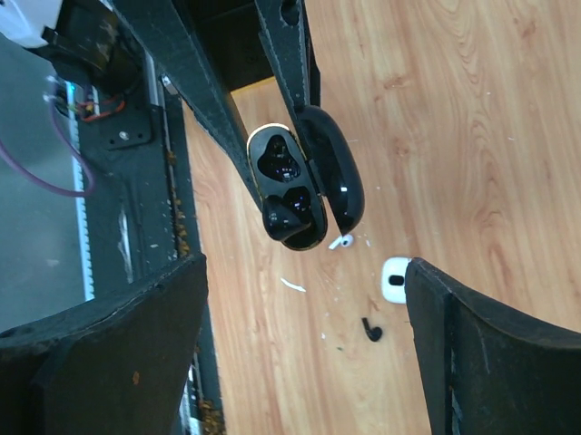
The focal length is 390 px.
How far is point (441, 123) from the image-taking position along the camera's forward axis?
1.566 ft

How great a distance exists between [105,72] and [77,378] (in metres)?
0.486

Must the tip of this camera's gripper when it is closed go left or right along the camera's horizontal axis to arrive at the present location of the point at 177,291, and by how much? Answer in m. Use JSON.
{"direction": "left", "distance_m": 0.040}

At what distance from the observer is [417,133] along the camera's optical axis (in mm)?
481

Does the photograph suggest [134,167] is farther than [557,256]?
Yes

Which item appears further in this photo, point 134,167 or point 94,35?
point 134,167

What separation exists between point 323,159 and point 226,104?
0.049 m

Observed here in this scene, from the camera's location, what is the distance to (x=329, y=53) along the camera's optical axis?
0.512 metres

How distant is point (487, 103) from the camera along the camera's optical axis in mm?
470

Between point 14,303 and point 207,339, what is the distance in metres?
0.267

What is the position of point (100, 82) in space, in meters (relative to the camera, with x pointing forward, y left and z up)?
(0.501, 0.235, 0.168)

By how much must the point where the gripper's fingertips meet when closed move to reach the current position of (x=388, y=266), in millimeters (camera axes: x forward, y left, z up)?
(303, -110, -41)

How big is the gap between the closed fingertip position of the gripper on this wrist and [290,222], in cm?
1.7

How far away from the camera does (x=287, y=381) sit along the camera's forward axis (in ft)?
1.568

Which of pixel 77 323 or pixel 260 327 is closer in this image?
pixel 77 323

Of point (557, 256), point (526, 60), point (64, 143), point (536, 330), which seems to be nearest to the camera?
point (536, 330)

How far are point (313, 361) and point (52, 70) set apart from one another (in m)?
0.543

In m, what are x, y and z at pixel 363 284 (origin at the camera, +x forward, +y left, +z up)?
(0.474, -0.091, -0.082)

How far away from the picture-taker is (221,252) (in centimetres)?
50.9

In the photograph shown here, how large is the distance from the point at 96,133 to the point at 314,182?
492mm

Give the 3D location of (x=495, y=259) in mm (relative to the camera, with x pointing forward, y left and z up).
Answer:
(450, -247, -51)

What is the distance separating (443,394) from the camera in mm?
98

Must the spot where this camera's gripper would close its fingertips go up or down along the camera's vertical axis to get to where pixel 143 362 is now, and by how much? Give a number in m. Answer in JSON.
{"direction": "down", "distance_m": 0.018}

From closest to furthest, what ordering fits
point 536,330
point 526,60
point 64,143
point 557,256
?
point 536,330
point 557,256
point 526,60
point 64,143

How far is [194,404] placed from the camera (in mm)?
498

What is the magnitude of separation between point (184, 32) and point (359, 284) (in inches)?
14.99

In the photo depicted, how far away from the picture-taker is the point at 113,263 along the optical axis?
52.8 centimetres
